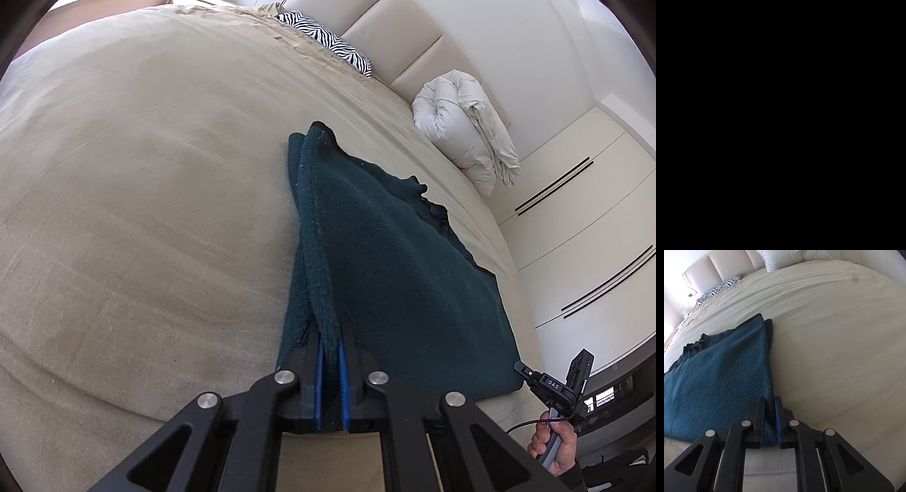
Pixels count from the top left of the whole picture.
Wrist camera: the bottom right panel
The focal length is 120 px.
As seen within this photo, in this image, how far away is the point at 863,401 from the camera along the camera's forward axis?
4.66 inches

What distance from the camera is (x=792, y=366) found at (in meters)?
0.174

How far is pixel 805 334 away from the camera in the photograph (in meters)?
0.202

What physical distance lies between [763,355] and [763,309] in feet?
0.668

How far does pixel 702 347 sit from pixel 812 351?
0.965ft

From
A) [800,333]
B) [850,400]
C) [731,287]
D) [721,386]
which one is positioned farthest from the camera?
[731,287]

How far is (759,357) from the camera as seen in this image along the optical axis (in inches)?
6.80

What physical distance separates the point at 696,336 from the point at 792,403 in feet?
1.561

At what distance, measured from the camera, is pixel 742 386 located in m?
0.155

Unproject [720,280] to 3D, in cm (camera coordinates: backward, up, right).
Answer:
(-111.9, 131.7, -87.1)

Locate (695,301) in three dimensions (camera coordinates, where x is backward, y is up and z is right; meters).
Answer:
(-1.320, 1.228, -1.503)

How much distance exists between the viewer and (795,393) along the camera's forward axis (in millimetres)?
150

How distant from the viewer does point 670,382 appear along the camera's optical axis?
23.0cm

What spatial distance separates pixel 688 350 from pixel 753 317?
10.28 inches

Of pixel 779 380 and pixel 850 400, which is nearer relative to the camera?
pixel 850 400

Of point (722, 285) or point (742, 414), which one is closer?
point (742, 414)

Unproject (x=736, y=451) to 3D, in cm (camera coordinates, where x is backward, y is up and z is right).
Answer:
(-4.8, -4.4, -2.4)

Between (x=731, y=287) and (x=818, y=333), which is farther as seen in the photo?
(x=731, y=287)

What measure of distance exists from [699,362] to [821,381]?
259 mm

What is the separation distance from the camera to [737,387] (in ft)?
0.513

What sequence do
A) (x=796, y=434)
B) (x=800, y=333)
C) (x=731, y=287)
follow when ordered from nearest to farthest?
(x=796, y=434) < (x=800, y=333) < (x=731, y=287)

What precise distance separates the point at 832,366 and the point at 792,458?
0.419 ft

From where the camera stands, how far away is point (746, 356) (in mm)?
184
